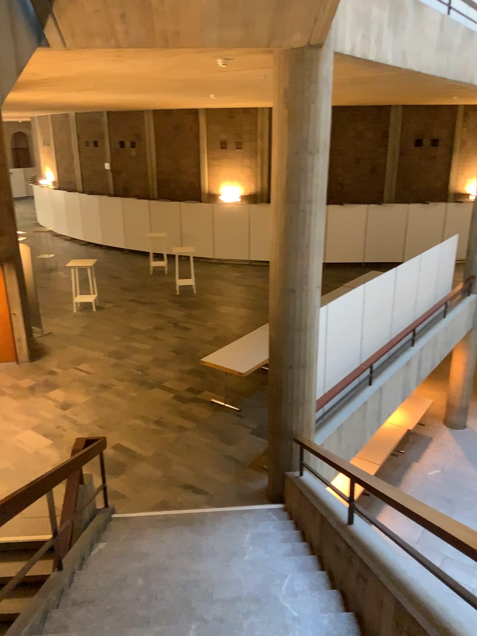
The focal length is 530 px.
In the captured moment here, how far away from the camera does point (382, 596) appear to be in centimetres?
273

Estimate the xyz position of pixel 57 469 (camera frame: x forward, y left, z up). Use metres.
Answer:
(3.44, 1.17, -1.03)

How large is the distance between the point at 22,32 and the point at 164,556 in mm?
4112

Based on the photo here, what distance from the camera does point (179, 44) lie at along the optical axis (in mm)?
4379

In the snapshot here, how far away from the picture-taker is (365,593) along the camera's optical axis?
2.96 metres

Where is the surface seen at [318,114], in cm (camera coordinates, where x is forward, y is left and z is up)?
(461, -70, 171)

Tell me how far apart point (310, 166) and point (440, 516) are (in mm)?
3353

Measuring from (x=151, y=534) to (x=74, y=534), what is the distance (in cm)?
69

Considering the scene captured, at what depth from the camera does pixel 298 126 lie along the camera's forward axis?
4.72 m

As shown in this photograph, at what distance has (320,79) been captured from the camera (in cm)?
453

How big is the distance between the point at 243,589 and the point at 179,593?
0.44 metres

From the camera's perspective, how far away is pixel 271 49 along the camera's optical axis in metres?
4.51

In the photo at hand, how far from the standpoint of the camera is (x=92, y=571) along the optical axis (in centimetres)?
403

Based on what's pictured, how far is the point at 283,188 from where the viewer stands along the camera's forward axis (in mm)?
4918

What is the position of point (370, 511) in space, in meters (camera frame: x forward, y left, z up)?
(3.52, -0.88, -1.34)

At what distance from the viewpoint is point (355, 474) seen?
10.8 ft
